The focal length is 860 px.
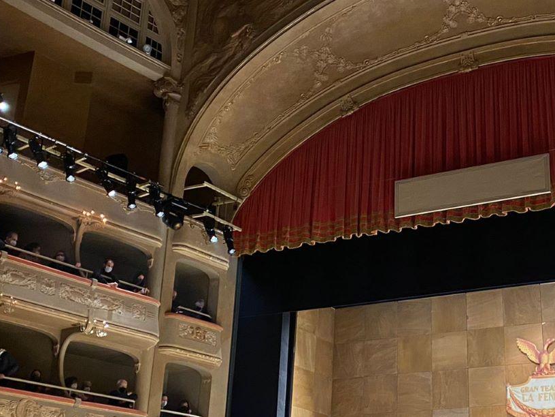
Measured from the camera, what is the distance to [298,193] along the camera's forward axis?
18.1m

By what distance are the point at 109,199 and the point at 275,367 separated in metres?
4.55

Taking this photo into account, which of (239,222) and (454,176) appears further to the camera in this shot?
(239,222)

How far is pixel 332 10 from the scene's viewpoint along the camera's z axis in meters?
16.9

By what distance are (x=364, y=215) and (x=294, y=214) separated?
178cm

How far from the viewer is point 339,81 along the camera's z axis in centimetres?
1838

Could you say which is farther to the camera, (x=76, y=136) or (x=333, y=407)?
(x=333, y=407)

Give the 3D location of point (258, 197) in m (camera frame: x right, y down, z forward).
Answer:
(-0.40, -0.23, 18.82)

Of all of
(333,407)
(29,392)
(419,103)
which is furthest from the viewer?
(333,407)

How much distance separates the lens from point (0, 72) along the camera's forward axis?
59.2ft

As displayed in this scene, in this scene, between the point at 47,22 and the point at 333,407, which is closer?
the point at 47,22

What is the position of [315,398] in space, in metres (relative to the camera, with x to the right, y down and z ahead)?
(0.90, 4.55, 20.60)

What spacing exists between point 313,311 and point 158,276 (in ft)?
17.7

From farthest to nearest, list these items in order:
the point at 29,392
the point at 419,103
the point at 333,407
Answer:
1. the point at 333,407
2. the point at 419,103
3. the point at 29,392

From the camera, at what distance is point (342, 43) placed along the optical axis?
1770cm

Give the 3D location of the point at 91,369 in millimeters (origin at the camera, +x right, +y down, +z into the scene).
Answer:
(-3741, 3281, 18035)

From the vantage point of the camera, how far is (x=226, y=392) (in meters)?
17.5

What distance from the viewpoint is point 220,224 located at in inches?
722

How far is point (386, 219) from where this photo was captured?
16.3 meters

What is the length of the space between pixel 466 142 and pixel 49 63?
27.7 ft

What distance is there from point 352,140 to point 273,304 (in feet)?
12.2

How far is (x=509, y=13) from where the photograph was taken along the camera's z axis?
646 inches

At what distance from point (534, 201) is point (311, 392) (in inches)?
324
